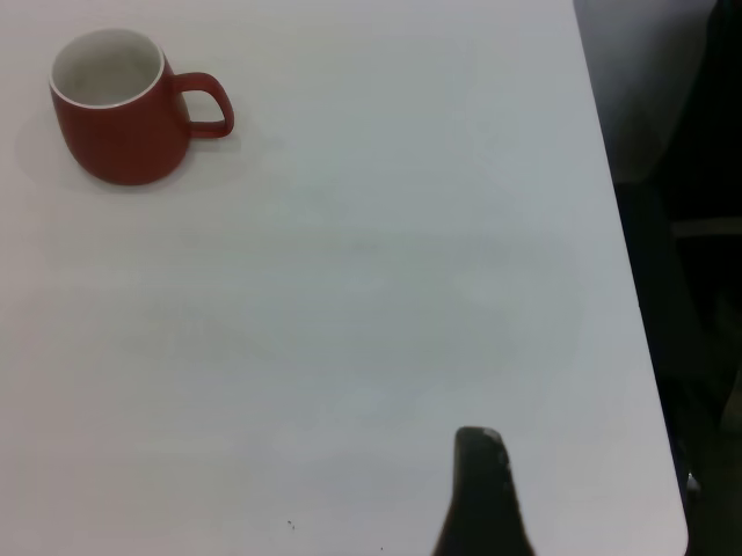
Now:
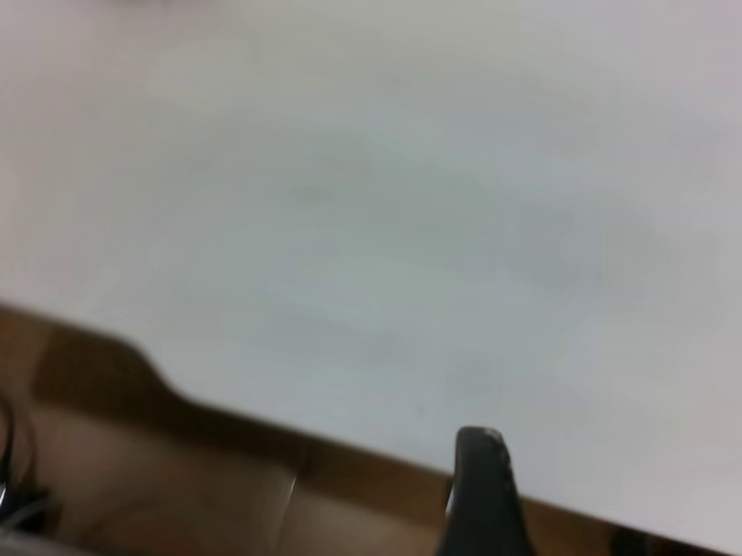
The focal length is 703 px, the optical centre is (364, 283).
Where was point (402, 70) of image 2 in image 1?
[212, 202]
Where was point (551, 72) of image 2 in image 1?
[346, 180]
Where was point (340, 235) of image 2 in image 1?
[179, 366]
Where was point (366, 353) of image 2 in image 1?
[228, 476]
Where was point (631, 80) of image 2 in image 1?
[416, 174]
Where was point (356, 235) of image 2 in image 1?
[196, 362]
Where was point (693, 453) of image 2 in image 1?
[554, 489]
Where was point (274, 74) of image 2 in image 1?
[86, 229]
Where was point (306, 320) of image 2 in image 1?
[159, 458]
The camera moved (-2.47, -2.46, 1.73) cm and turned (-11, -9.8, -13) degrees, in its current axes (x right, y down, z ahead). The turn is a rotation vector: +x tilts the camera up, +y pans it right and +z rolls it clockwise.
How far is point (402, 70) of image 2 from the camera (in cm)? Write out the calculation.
Same point in image 1: (212, 202)
Lens distortion: small
Without the rotation = (212, 202) rotated by (11, 9.8, 13) degrees = (368, 44)
Shift in x = 368 - 402 = -34 px
Pixels from centre = 368 - 364 = 4 px
Depth = (focal length · move right - pixels from centre · move ahead) / shift = (703 · (-2.47) - 4 · 1.73) / (-34) = (-1736.41 - 6.92) / (-34) = -1743.33 / (-34) = 51.3 cm
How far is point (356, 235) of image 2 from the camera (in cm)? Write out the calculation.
Same point in image 1: (196, 362)
Lens distortion: small
Without the rotation = (196, 362) rotated by (11, 9.8, 13) degrees = (321, 202)
Shift in x = 321 - 356 = -35 px
Pixels from centre = 321 - 364 = -43 px
Depth = (focal length · move right - pixels from centre · move ahead) / shift = (703 · (-2.47) - (-43) · 1.73) / (-35) = (-1736.41 - (-74.39)) / (-35) = -1662.02 / (-35) = 47.5 cm
